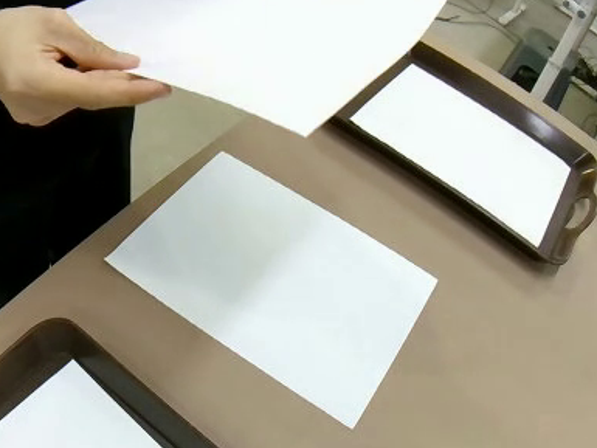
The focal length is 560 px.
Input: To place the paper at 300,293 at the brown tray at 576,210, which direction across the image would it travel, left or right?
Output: Right
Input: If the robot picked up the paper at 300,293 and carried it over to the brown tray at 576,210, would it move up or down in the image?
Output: Up
